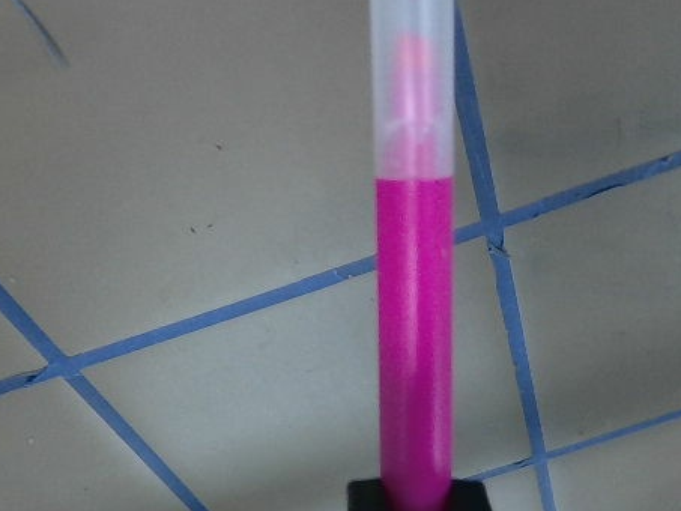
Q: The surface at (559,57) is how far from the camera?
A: The camera is 30.5 centimeters from the surface at (559,57).
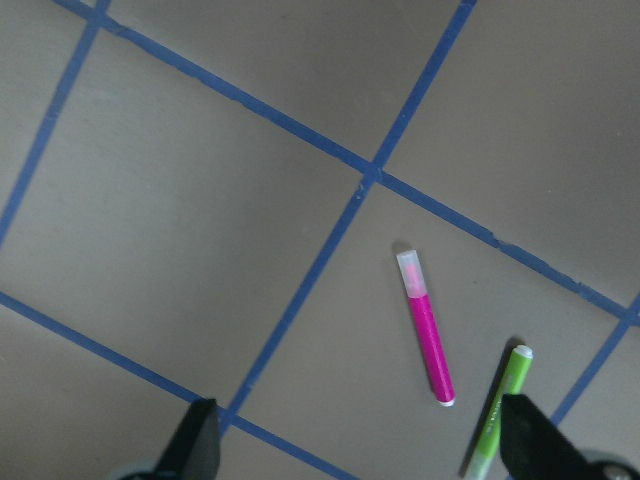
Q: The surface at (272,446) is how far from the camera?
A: The camera is 40.3 centimeters from the surface at (272,446).
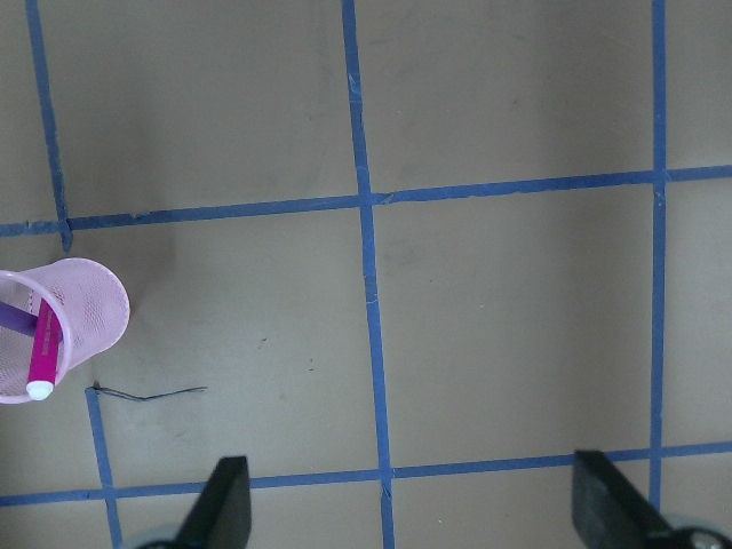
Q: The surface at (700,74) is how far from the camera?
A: The camera is 41.6 centimeters from the surface at (700,74).
